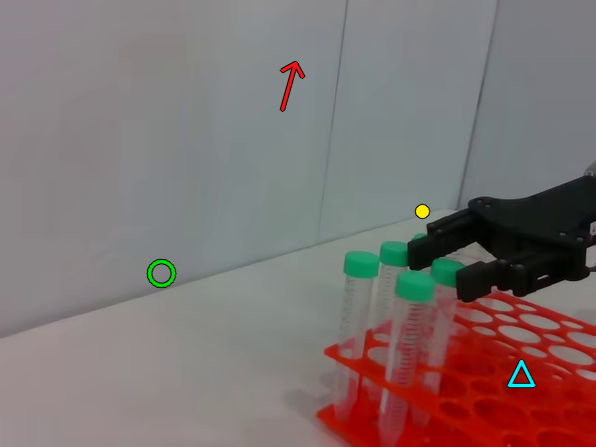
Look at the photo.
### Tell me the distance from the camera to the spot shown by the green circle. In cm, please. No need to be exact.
55

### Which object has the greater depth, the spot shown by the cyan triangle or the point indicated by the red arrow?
point indicated by the red arrow

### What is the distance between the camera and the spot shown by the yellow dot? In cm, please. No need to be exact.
90

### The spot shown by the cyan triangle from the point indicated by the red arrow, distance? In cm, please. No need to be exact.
39

